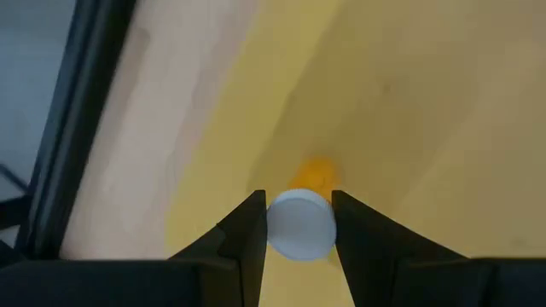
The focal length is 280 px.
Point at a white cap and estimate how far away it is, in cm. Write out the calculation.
Position in the image: (300, 212)
Edge pixels: (301, 188), (301, 260)
Size in pixels = 260 − 188 = 72 px
Real size ≈ 2.7 cm
Depth = focal length × real size / size in pixels = 280 × 2.7 / 72 = 10.5 cm
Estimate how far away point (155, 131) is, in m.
0.192
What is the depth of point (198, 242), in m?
0.067
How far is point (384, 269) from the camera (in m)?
0.065
